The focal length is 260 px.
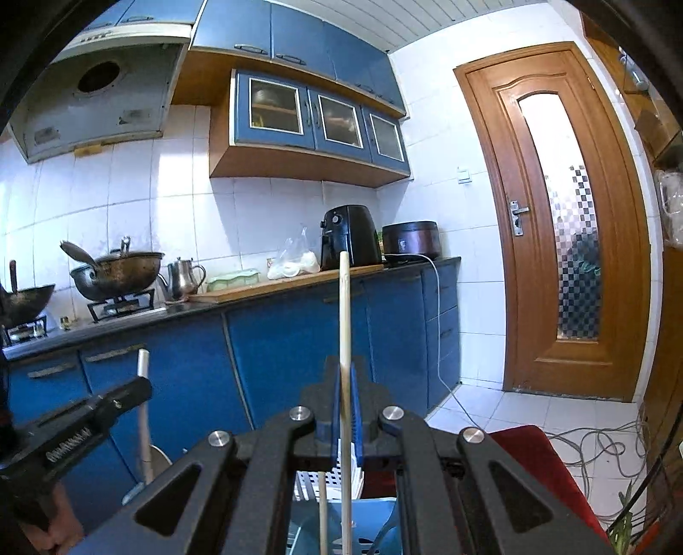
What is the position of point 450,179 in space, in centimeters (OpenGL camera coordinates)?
(61.4, 66.7, -129.2)

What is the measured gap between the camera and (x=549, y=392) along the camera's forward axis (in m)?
1.04

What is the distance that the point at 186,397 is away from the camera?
1.636 ft

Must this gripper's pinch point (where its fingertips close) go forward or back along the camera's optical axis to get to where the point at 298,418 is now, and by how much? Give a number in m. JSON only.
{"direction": "back", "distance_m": 0.052}

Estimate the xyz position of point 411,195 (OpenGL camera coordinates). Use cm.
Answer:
(42.9, 62.5, -150.2)

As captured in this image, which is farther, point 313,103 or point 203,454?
point 313,103

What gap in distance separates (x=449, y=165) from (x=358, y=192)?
0.60 metres

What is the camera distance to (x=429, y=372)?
119.3cm

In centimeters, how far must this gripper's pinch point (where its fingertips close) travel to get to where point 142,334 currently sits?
53.3

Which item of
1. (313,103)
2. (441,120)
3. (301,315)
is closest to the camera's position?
(301,315)

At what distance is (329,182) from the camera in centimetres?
142.3

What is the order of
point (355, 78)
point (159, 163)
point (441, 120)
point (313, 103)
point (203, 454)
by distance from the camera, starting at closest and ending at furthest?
point (203, 454), point (159, 163), point (313, 103), point (355, 78), point (441, 120)

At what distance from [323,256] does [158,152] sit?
36.12 inches

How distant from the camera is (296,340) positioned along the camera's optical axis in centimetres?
70.6

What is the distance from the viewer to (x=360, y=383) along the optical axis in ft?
0.33

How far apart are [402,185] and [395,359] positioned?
3.627 feet

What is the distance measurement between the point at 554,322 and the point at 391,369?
89.7 cm

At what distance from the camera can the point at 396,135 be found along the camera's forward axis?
4.518 feet

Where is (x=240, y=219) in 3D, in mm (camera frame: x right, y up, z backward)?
(-464, 350, -1089)

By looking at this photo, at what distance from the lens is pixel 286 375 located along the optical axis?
2.246 feet

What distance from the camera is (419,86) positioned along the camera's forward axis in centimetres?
122.6

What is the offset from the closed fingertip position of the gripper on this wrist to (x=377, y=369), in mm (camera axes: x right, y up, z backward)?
(127, -231, -806)

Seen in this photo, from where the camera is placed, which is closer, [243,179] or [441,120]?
[243,179]

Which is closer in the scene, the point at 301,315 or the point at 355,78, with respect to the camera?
the point at 301,315

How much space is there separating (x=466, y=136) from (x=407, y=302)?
3.329 ft

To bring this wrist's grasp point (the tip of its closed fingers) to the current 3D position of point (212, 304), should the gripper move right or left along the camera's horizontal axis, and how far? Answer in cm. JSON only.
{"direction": "left", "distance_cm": 29.5}

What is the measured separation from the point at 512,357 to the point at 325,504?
145.0 centimetres
